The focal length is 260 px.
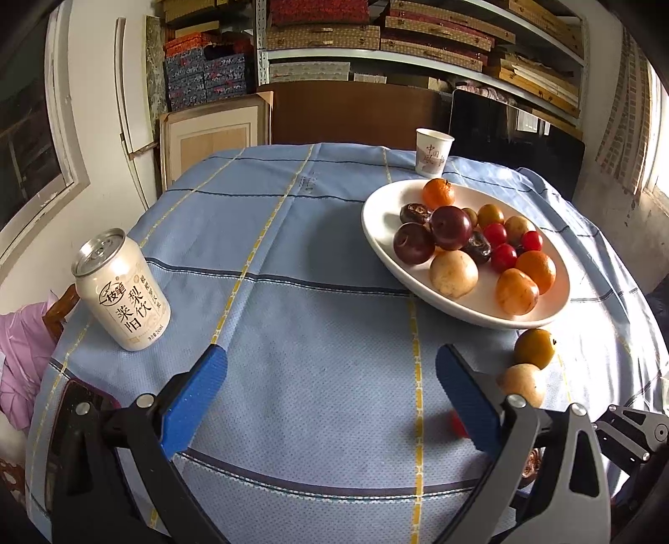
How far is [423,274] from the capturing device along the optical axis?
0.229 m

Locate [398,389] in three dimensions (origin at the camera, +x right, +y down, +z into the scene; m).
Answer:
(0.047, 0.079, 0.163)

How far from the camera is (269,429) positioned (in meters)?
0.141

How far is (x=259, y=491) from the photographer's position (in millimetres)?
109

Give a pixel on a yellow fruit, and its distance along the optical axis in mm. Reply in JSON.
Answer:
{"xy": [534, 347], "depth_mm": 147}

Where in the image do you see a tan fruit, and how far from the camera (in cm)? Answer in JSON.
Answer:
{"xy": [522, 383], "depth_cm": 12.9}

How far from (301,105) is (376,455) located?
130.8cm

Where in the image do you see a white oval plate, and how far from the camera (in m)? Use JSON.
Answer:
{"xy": [376, 218], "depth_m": 0.273}

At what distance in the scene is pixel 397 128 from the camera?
1.078m

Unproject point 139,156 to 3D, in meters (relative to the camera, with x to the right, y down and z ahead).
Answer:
(-1.028, -0.638, 0.981)

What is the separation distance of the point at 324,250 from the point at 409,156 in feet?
1.235

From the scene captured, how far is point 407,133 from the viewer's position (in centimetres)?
108.7

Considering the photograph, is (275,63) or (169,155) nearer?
(275,63)

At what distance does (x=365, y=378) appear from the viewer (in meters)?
0.169

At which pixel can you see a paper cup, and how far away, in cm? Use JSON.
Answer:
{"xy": [432, 151], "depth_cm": 39.4}

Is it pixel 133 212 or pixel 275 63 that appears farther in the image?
pixel 133 212

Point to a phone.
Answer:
(74, 393)

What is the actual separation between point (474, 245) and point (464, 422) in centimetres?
20.8

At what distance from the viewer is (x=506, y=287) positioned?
183mm

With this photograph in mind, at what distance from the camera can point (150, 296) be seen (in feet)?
0.542

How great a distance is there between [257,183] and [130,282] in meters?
0.296

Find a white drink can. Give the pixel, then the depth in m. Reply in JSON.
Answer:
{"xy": [121, 293], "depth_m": 0.136}

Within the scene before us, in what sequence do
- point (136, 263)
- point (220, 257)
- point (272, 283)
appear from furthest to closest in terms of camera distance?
point (220, 257)
point (272, 283)
point (136, 263)
